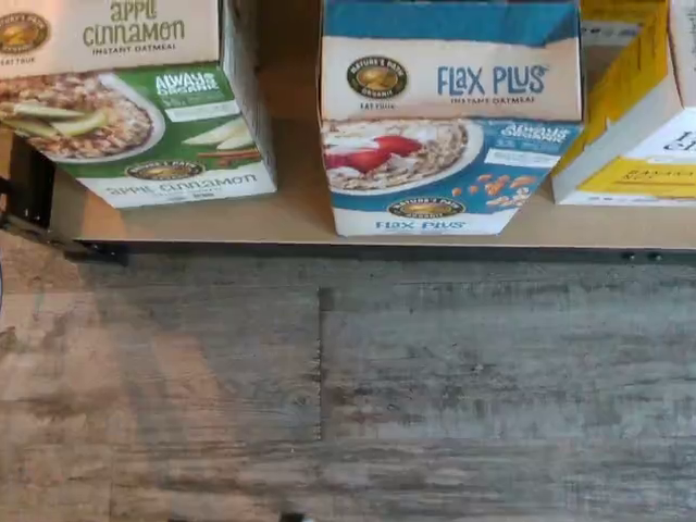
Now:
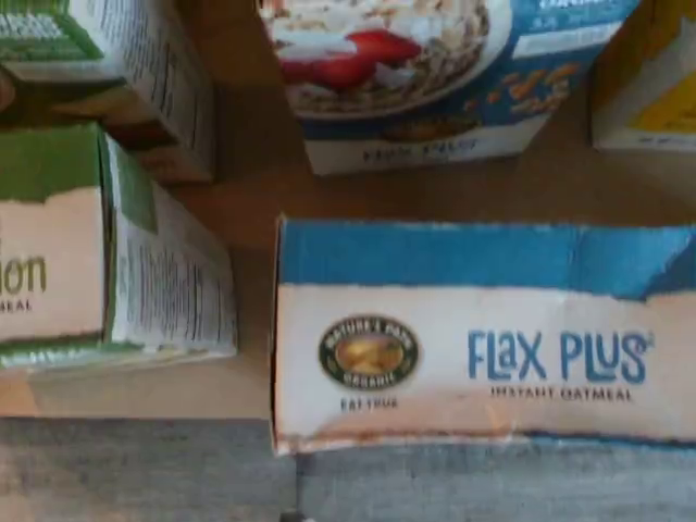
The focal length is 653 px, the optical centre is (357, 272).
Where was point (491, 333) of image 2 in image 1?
[451, 68]
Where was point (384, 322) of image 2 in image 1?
[386, 60]
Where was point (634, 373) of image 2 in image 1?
[537, 87]
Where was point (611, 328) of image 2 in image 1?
[524, 63]
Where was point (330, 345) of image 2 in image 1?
[353, 71]
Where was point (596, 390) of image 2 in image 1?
[514, 99]
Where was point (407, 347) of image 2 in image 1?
[400, 75]
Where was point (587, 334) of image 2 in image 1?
[509, 67]
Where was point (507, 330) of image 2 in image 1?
[461, 66]
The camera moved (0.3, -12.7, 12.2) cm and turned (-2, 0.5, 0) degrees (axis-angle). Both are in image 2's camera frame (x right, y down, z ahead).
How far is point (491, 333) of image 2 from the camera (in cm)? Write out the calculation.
In image 1: (451, 68)
Lens distortion: small
Without the rotation = (451, 68) rotated by (2, -0.5, 0) degrees = (446, 43)
Disparity in y = 43 - 333 = -290 px
Pixels from centre = 43 - 272 = -229 px
Depth = (focal length * move down - pixels from centre * move ahead) / disparity = (653 * (-12.7) - (-229) * 12.2) / (-290) = (-8293.1 - (-2793.8)) / (-290) = -5499.3 / (-290) = 19.0 cm
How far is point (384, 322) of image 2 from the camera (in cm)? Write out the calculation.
In image 1: (386, 60)
Lens distortion: small
Without the rotation = (386, 60) rotated by (2, -0.5, 0) degrees = (381, 35)
Disparity in y = 35 - 322 = -287 px
Pixels from centre = 35 - 272 = -237 px
Depth = (focal length * move down - pixels from centre * move ahead) / disparity = (653 * (-12.7) - (-237) * 12.2) / (-287) = (-8293.1 - (-2891.4)) / (-287) = -5401.7 / (-287) = 18.8 cm
